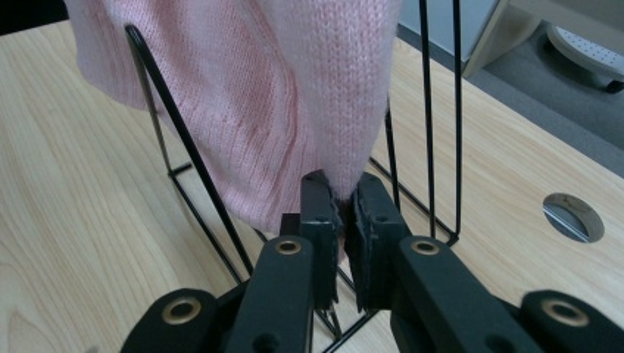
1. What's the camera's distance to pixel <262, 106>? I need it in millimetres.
133
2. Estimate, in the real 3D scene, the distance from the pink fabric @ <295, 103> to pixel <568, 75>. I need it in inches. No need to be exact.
70
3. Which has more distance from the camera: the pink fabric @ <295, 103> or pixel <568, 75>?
pixel <568, 75>
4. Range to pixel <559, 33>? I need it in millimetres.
1410
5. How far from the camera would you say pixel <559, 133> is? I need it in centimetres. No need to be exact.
119
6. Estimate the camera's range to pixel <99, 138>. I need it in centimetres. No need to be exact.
30
